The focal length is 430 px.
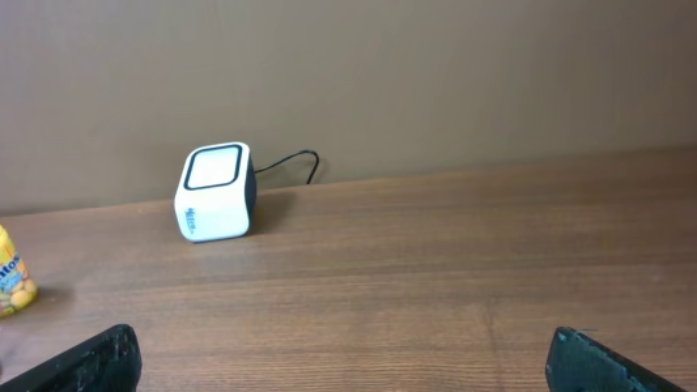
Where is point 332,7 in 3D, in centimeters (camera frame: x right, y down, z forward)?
(-2.1, -24.8, 55.2)

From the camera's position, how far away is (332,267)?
0.448 metres

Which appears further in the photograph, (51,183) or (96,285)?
(51,183)

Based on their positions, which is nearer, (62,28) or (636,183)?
(636,183)

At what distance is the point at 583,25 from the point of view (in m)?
0.538

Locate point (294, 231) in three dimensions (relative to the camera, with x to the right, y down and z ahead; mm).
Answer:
(-67, 44, 527)

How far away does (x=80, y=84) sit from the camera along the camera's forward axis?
24.43 inches

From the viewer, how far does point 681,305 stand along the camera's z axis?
1.104 feet

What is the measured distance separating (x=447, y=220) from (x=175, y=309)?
1.019 feet

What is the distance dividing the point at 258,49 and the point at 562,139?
44.8 centimetres

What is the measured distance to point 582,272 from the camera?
0.385m

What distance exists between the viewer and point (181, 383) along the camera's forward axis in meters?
0.336

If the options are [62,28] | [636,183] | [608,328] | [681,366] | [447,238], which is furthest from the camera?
[62,28]

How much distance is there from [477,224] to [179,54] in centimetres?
46.3

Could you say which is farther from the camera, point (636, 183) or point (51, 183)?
point (51, 183)

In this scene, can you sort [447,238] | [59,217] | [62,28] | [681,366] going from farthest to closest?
1. [59,217]
2. [62,28]
3. [447,238]
4. [681,366]

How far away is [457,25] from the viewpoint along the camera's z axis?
550 mm

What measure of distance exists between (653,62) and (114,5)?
28.49 inches

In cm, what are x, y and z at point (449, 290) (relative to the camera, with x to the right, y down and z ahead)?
(9.2, 8.7, 39.1)

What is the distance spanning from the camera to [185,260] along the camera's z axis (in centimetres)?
50.4

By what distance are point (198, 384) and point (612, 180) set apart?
515 mm

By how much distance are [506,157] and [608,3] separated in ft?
0.747

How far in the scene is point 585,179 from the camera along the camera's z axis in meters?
0.540
